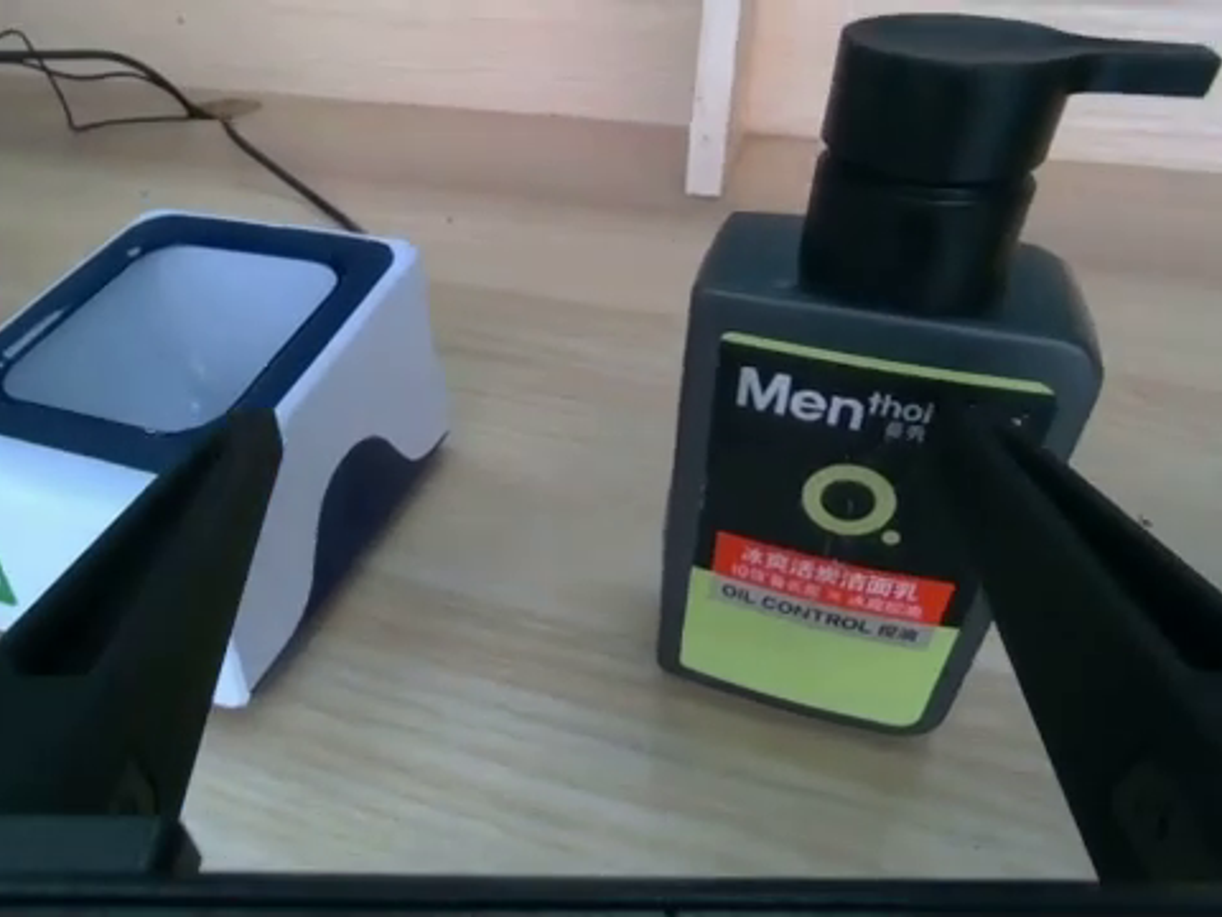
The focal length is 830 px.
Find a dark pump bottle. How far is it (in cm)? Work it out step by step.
Location: (877, 309)
Opposite edges: (700, 270), (1089, 415)
Apparent span = sqrt((1089 - 700)**2 + (415 - 270)**2) = 415 px
Physical span ~ 6.7 cm
Distance from the camera = focal length * physical span / apparent span = 830 * 6.7 / 415 = 13.4 cm
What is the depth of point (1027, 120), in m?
0.114
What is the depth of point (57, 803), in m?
0.065
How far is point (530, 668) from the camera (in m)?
0.212
